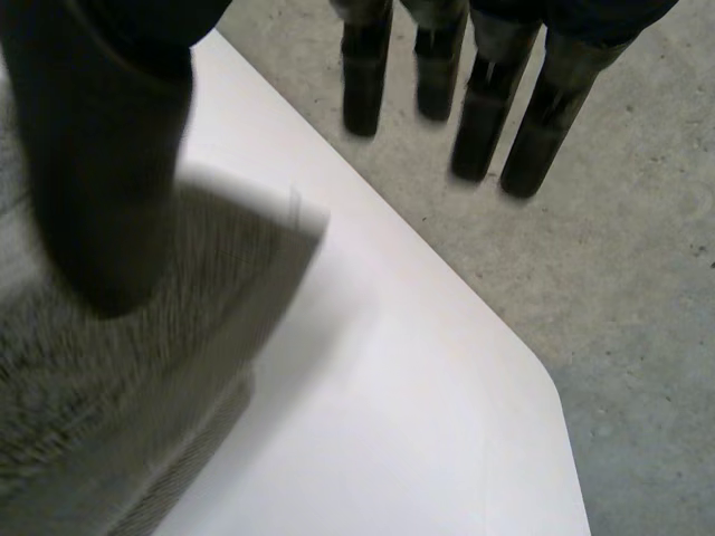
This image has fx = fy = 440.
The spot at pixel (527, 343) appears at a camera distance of 22in.
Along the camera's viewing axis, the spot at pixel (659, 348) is 20in out.
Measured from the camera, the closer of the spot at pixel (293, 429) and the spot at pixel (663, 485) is the spot at pixel (293, 429).
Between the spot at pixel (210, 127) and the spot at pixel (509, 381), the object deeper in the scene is the spot at pixel (509, 381).
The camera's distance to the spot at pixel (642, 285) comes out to 19in.
